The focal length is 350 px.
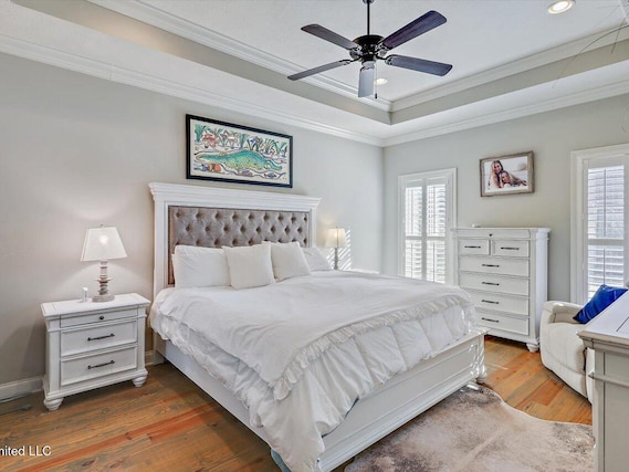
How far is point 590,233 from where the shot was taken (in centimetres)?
370

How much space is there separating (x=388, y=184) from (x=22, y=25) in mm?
4586

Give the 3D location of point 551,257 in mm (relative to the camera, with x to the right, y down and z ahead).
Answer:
(2639, 235, 3980)

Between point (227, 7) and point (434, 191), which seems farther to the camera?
point (434, 191)

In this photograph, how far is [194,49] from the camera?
3.01m

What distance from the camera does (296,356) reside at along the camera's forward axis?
5.35ft

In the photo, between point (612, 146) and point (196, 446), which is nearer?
point (196, 446)

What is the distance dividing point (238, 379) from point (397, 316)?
3.27 ft

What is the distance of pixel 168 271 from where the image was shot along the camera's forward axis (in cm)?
336

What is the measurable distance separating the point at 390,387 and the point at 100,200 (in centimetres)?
278

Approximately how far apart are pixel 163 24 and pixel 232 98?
1.08m

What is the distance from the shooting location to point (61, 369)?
8.20 feet

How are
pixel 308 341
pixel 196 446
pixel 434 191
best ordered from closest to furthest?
1. pixel 308 341
2. pixel 196 446
3. pixel 434 191

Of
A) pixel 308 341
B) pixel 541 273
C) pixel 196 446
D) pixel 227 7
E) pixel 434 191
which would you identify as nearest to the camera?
pixel 308 341

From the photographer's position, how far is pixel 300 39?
10.3ft

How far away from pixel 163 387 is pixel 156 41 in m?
2.78

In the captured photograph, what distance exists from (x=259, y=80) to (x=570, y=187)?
3.47 metres

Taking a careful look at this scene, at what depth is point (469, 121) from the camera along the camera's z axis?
4580mm

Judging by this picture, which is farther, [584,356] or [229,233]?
[229,233]

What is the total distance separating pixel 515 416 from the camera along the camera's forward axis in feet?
8.01

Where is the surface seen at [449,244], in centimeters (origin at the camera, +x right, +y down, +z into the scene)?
(184, 12, 485)

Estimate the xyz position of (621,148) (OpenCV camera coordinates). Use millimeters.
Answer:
(3003, -853, 3495)

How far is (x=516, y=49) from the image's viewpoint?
3.32m
